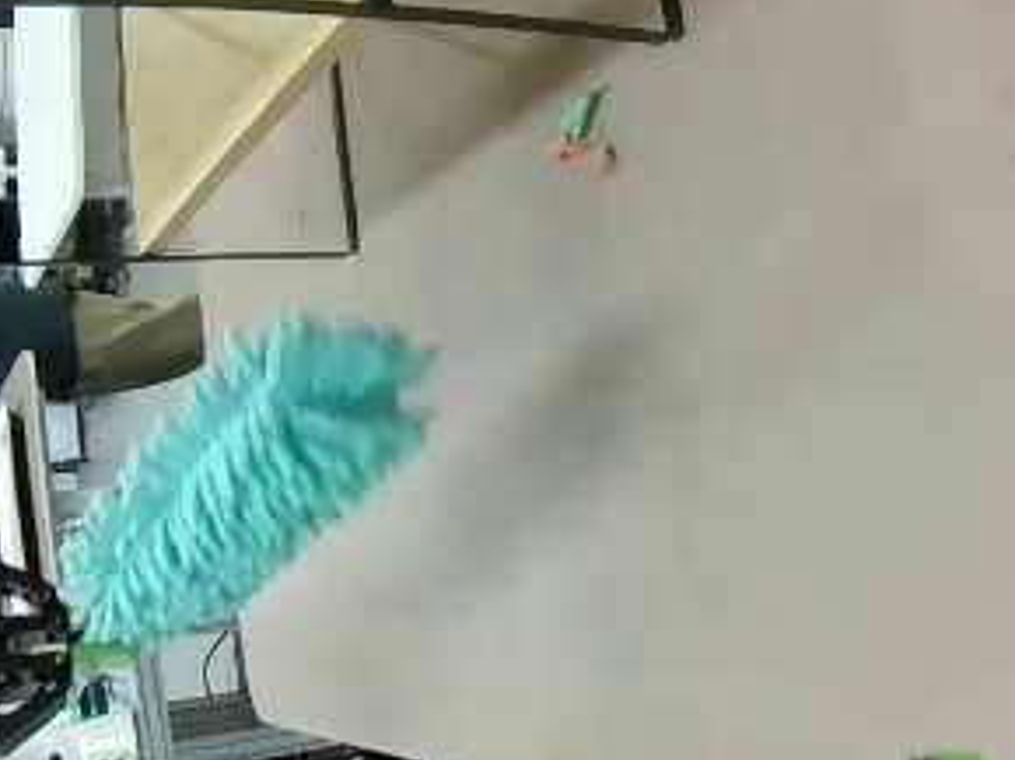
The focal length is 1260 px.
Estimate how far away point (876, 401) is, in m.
0.489
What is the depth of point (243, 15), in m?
0.614
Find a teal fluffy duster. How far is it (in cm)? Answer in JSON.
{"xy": [288, 439], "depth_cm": 55.4}
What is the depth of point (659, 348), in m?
0.609
